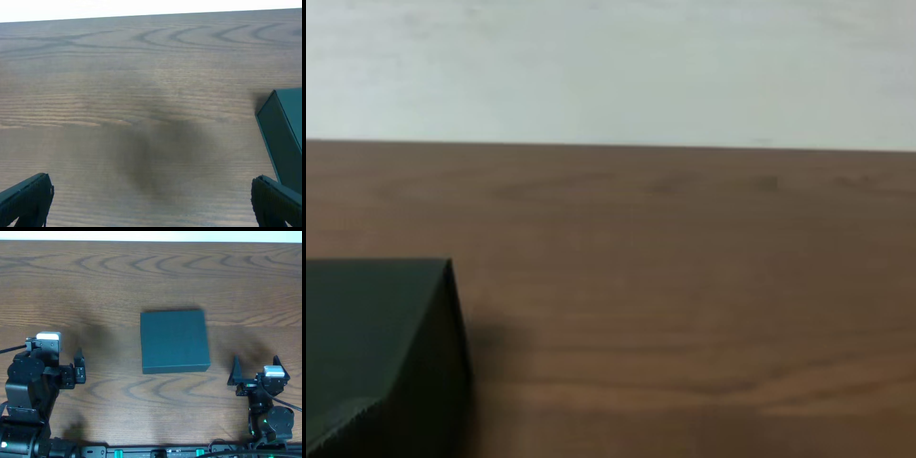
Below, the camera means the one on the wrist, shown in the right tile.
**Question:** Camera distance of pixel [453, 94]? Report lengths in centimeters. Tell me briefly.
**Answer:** The range from the camera to pixel [453, 94] is 60.5 centimeters.

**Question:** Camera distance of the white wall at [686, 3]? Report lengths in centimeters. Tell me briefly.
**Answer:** The range from the camera to the white wall at [686, 3] is 54.1 centimeters.

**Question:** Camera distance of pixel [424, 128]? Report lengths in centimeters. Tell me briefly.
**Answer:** The range from the camera to pixel [424, 128] is 62.5 centimeters.

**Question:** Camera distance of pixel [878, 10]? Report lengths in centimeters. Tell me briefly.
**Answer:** The range from the camera to pixel [878, 10] is 52.8 centimeters.

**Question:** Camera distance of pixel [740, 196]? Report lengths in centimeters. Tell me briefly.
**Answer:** The range from the camera to pixel [740, 196] is 52.0 centimeters.

